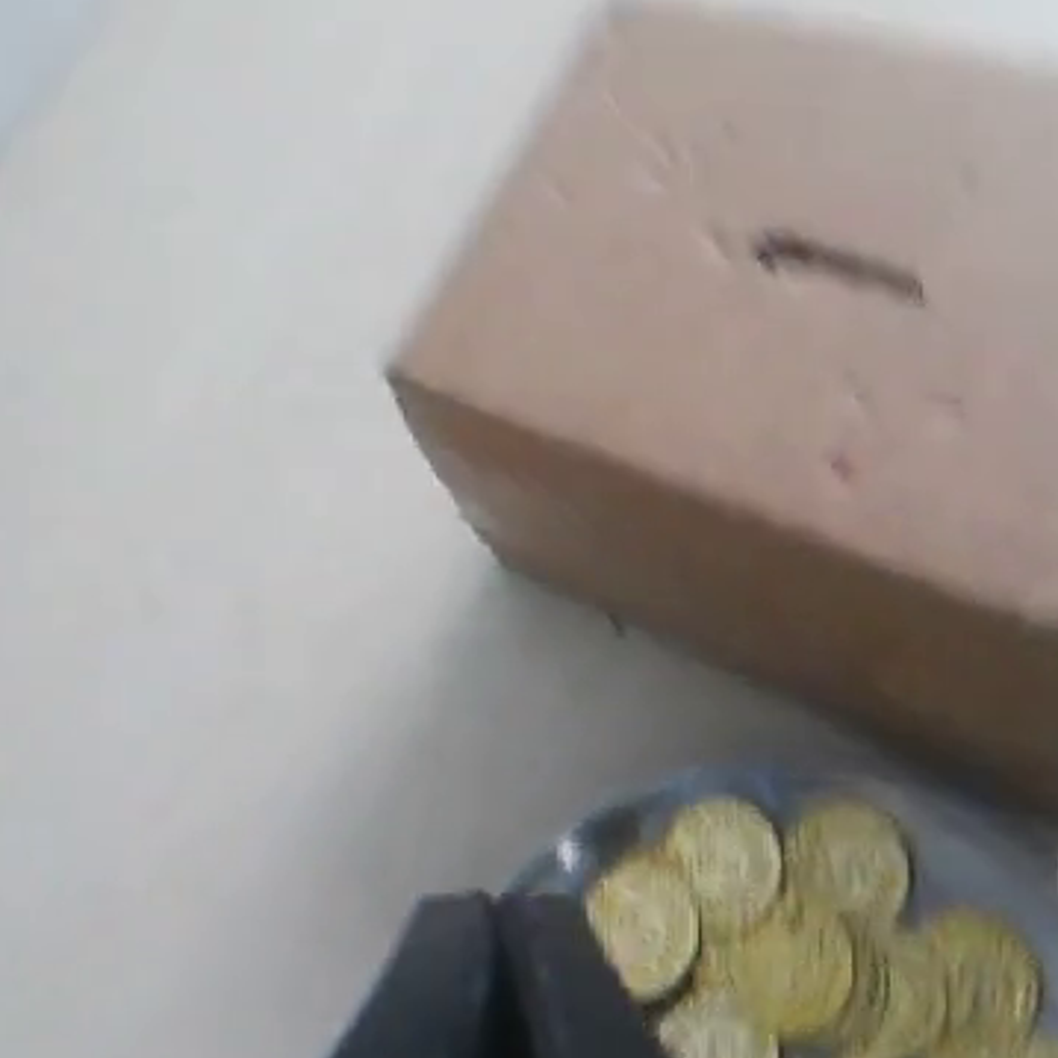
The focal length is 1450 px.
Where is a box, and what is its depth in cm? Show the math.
Location: (864, 358)
Opposite edges: (719, 662), (981, 59)
Size in the image = √((981 - 719)² + (662 - 59)²) = 657 px
Real size ≈ 16.9 cm
Depth = focal length × real size / size in the image = 1450 × 16.9 / 657 = 37.3 cm
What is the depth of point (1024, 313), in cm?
32.9
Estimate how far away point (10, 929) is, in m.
0.480
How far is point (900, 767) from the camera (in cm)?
40.2
